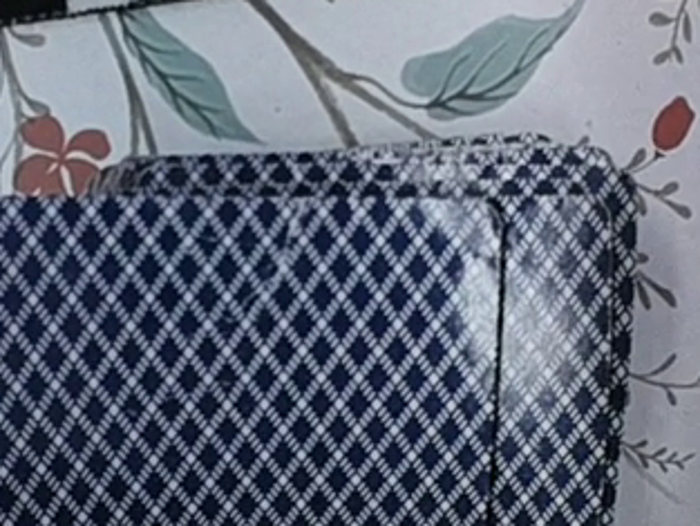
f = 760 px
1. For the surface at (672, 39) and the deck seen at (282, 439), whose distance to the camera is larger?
surface at (672, 39)
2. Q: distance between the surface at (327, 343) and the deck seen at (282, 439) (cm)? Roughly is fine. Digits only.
1
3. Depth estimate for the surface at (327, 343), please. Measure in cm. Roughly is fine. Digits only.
8
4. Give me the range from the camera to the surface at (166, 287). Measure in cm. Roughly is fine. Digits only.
8
